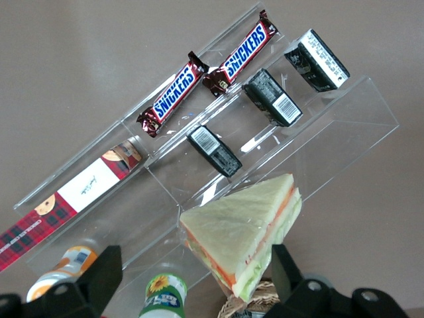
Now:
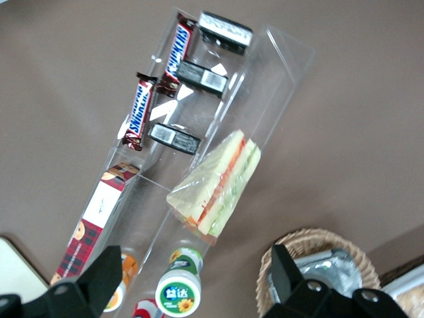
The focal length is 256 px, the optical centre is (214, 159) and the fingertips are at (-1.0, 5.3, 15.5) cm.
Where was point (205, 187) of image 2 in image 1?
[253, 238]
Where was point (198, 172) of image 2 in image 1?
[234, 205]
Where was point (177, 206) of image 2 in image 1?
[207, 244]
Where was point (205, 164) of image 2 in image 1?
[245, 199]
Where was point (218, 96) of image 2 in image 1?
[280, 125]
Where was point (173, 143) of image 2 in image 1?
[212, 156]
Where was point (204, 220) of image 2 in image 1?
[240, 279]
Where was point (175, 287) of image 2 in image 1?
out of view
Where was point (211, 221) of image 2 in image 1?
[246, 280]
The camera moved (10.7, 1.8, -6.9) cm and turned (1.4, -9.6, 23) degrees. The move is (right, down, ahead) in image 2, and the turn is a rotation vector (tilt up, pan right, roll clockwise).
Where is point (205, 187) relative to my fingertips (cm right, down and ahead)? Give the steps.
Match in image 1: (253, 238)
Lens distortion: small
Without the rotation = (253, 238) rotated by (-1.4, 9.6, -23) degrees = (329, 217)
Shift in x = 329 - 205 = 124 px
Pixels from centre = 329 - 214 = 115 px
Depth = (focal length × move right - pixels from centre × move ahead) / shift = (256 × 10.7 - 115 × (-6.9)) / 124 = (2739.2 - (-793.5)) / 124 = 3532.7 / 124 = 28.5 cm
Right of the camera = (x - centre x) × depth / focal length = (205 - 214) × 28.5 / 256 = -1.0 cm
Down from the camera = (y - centre y) × depth / focal length = (187 - 159) × 28.5 / 256 = 3.1 cm
Offset = (right, down, depth) - fingertips = (-1.0, 3.1, 28.5) - (-1.0, 5.3, 15.5) = (0.0, -2.2, 13.0) cm
Between the fingers? no
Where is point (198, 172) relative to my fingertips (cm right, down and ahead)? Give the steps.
Match in image 1: (234, 205)
Lens distortion: small
Without the rotation = (234, 205) rotated by (-1.4, 9.6, -23) degrees = (296, 192)
Shift in x = 296 - 198 = 98 px
Pixels from centre = 296 - 214 = 82 px
Depth = (focal length × move right - pixels from centre × move ahead) / shift = (256 × 10.7 - 82 × (-6.9)) / 98 = (2739.2 - (-565.8)) / 98 = 3305 / 98 = 33.7 cm
Right of the camera = (x - centre x) × depth / focal length = (198 - 214) × 33.7 / 256 = -2.1 cm
Down from the camera = (y - centre y) × depth / focal length = (172 - 159) × 33.7 / 256 = 1.7 cm
Offset = (right, down, depth) - fingertips = (-2.1, 1.7, 33.7) - (-1.0, 5.3, 15.5) = (-1.1, -3.6, 18.2) cm
Between the fingers? no
